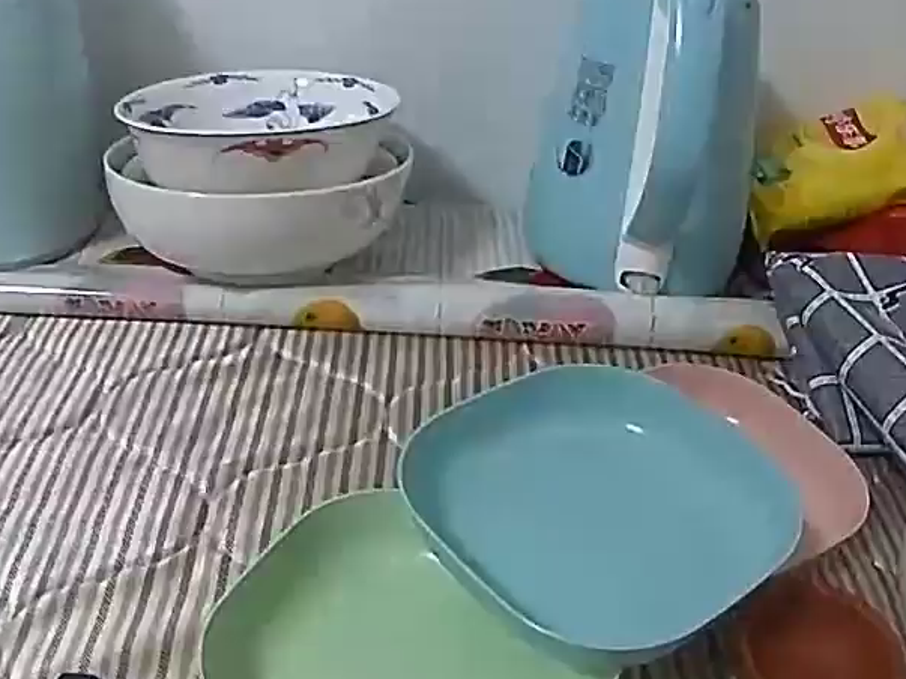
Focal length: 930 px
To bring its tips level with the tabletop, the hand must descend 18.4 cm.
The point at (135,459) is 0.0 cm above the tabletop.
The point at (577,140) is 10.0 cm above the tabletop.
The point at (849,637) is 1.9 cm above the tabletop.
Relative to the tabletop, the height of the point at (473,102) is 7.4 cm.
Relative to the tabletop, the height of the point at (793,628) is 1.6 cm.
